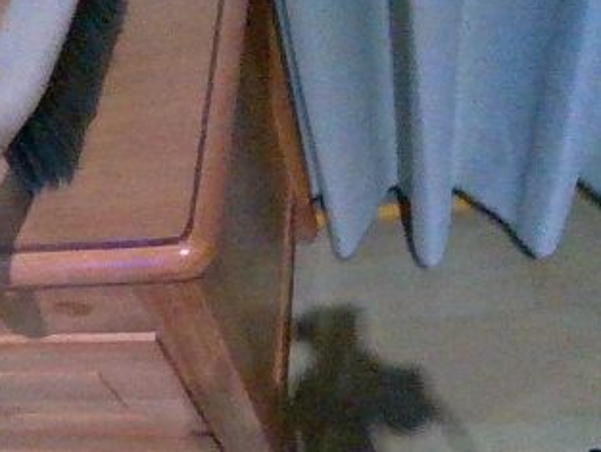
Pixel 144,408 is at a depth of 51 centimeters.
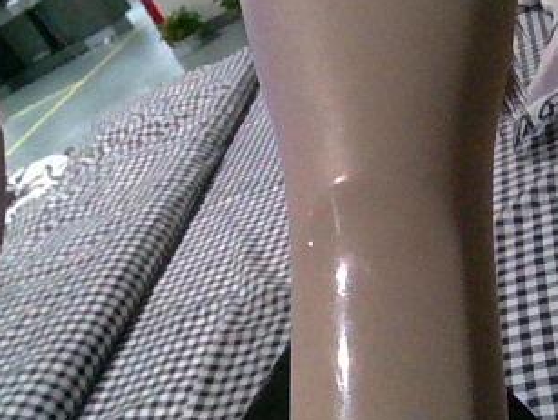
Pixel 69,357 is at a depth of 102 centimeters.
